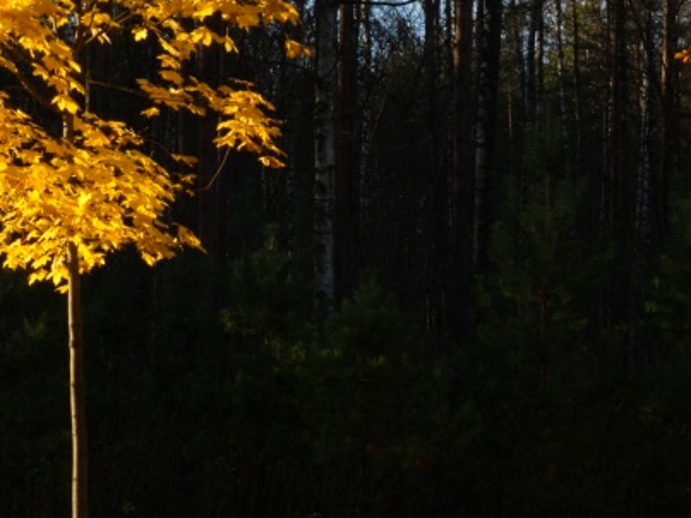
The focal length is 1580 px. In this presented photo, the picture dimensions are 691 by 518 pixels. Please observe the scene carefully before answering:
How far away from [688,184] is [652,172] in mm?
8823

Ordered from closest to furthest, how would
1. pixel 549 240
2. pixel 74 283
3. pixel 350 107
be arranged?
pixel 74 283 < pixel 549 240 < pixel 350 107

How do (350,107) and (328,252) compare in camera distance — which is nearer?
(328,252)

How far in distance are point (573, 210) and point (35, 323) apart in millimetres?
5120

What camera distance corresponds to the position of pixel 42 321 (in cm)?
1455

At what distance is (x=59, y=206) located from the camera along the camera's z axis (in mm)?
9739

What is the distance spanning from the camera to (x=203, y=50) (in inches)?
901

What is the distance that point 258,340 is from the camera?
15.0m

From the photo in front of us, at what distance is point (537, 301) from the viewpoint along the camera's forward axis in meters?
14.9

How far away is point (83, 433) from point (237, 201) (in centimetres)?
926

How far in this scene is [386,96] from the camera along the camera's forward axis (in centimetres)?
3060

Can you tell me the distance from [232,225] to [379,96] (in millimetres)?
18782

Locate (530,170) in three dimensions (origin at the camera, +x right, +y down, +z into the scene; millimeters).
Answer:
(1855, -885, 15751)

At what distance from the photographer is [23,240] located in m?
10.6

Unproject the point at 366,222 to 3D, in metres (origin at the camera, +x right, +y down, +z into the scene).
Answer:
(0.46, -0.82, 34.71)

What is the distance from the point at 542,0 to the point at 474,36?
5870 millimetres

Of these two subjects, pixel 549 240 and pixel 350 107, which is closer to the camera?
pixel 549 240

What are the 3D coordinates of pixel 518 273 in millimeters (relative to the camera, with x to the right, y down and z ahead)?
(1639, 136, 14891)

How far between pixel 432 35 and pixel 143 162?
1890 cm

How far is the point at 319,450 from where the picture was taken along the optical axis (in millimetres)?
14057

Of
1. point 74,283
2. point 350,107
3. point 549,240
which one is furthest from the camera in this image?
point 350,107

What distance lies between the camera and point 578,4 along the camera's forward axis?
3660 centimetres
